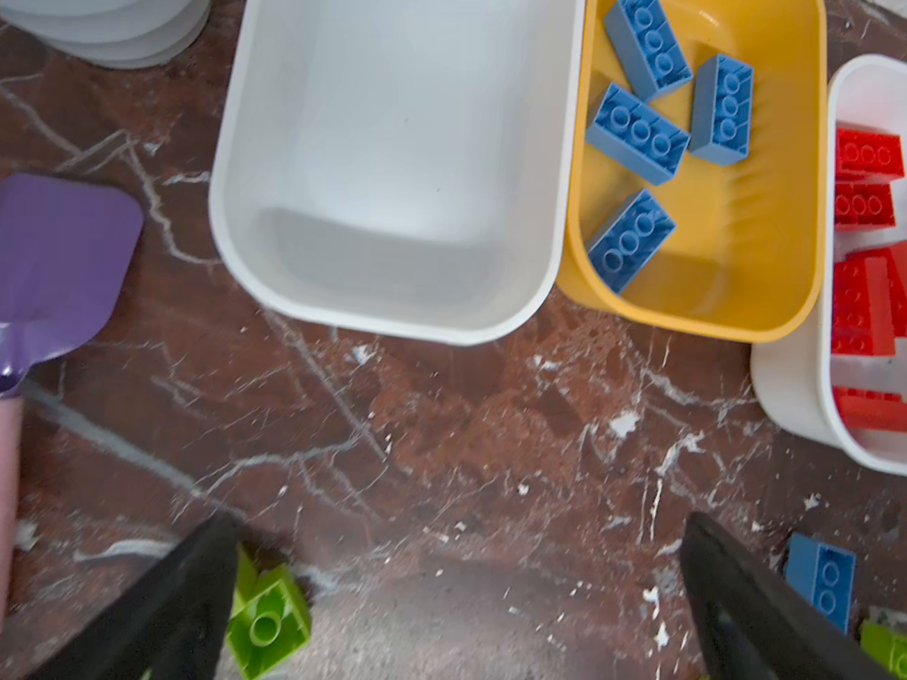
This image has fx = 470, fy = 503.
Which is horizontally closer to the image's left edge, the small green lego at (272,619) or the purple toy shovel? The purple toy shovel
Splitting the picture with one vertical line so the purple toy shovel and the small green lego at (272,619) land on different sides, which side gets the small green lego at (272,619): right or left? Right
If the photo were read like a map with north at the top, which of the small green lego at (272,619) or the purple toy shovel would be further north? The purple toy shovel
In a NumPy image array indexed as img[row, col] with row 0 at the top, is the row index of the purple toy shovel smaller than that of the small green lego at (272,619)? Yes
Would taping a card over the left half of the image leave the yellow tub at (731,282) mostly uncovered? Yes
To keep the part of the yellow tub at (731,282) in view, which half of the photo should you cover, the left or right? Left
